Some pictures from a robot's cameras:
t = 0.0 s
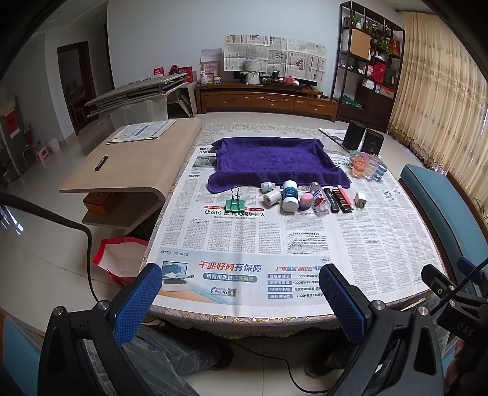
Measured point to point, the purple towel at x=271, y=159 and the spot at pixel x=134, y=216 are 0.475 m apart.
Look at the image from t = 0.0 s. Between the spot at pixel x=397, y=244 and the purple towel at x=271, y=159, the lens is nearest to the spot at pixel x=397, y=244.
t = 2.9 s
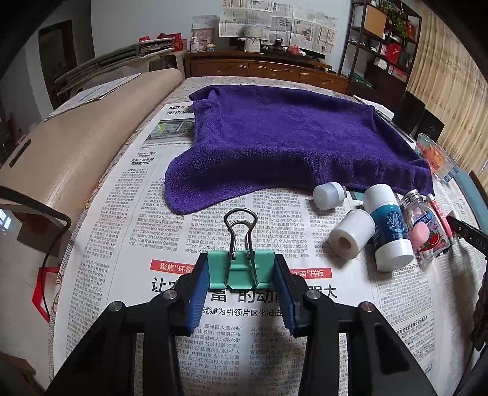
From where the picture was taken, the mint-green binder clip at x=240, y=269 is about 0.110 m away.
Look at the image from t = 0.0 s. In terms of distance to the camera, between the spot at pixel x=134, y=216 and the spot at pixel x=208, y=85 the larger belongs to the spot at pixel x=208, y=85.
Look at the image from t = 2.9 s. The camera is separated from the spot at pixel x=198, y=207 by 0.153 m.
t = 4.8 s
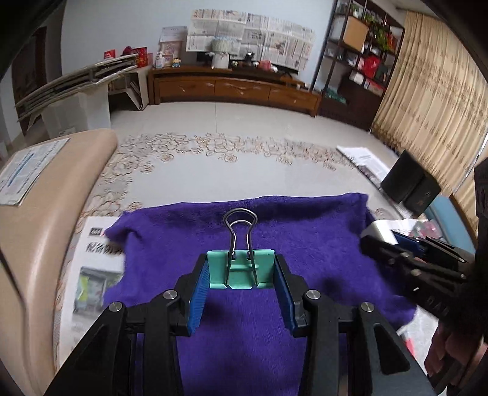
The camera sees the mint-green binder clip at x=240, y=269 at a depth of 0.109 m.
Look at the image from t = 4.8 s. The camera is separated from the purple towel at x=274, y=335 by 0.153 m.
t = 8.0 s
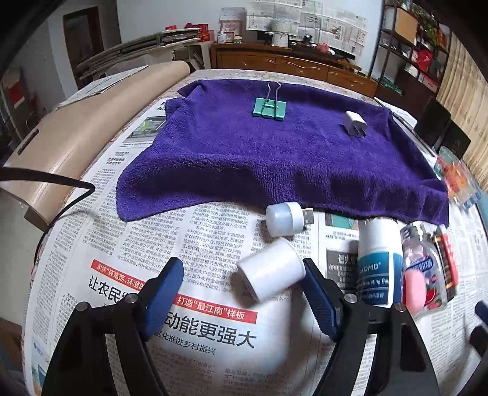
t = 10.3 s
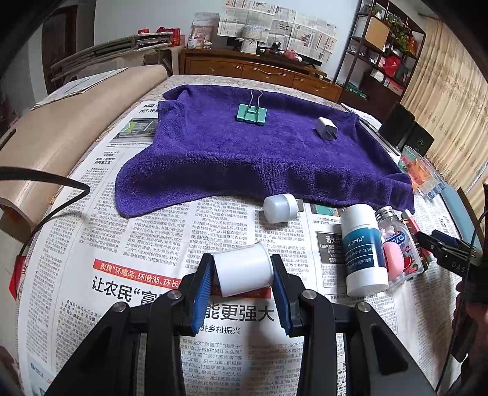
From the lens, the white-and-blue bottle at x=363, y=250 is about 0.117 m away.
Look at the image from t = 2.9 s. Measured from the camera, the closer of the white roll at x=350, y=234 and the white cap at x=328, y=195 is the white roll.
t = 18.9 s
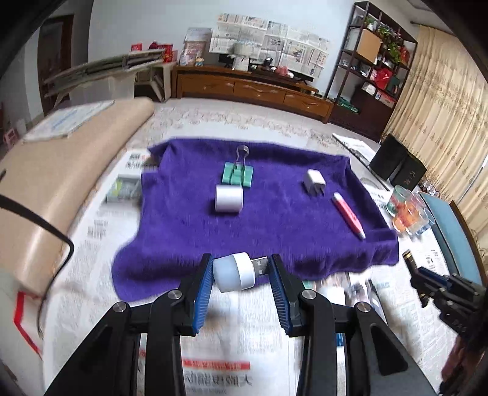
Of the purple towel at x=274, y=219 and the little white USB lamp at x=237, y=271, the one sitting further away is the purple towel.
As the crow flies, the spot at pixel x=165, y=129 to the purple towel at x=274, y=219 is 0.314 m.
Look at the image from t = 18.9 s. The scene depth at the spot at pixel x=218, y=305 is 0.161 m.
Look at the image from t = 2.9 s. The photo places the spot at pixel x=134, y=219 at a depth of 0.144 m.
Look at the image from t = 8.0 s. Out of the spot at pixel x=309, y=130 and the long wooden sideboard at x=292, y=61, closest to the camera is the spot at pixel x=309, y=130.
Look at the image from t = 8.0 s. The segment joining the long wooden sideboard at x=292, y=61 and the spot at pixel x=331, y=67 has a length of 0.421 m.
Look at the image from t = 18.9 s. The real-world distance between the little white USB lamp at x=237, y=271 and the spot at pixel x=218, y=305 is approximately 0.082 m.
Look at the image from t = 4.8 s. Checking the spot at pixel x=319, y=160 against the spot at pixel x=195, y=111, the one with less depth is the spot at pixel x=319, y=160.
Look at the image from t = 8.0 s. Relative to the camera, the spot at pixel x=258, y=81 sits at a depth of 0.239 m.
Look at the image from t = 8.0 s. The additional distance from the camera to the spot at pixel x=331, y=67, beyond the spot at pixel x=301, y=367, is 1.251 m.
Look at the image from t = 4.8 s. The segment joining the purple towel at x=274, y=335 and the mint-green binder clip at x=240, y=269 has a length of 0.102 m.
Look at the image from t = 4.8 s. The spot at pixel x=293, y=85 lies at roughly 1.665 m from the camera.
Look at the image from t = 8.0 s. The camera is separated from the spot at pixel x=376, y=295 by 0.079 m.
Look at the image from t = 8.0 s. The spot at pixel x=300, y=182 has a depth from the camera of 0.128 m.
